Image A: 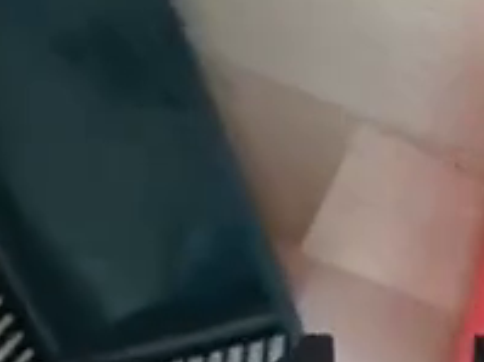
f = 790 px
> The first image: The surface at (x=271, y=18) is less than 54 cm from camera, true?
Yep.
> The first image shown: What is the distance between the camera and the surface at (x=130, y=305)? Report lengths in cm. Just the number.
25.3
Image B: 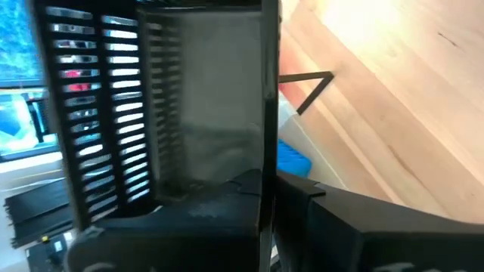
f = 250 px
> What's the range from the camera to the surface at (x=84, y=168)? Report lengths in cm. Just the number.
14.2
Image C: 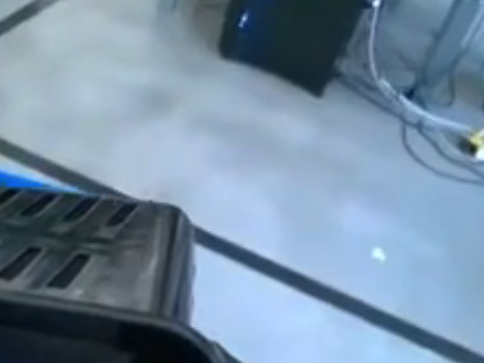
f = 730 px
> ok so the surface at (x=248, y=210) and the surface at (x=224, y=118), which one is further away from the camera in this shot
surface at (x=224, y=118)
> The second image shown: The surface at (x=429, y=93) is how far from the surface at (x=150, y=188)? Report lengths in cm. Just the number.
32.0
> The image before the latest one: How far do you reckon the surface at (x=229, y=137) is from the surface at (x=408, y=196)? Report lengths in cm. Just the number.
29.4
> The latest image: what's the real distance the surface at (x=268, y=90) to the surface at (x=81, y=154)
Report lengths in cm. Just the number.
82.8
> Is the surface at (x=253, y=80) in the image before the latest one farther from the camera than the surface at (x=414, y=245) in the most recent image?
Nope.
